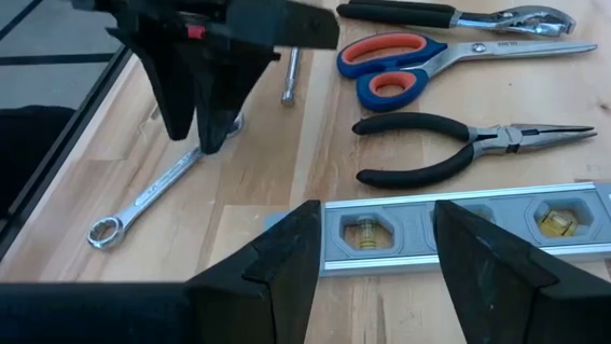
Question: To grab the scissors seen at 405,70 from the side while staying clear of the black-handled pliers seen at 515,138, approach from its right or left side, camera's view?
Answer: Left

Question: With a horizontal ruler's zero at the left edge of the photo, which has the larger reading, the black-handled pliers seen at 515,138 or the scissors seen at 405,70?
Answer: The black-handled pliers

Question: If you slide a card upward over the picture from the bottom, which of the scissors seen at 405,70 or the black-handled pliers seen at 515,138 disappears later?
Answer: The scissors

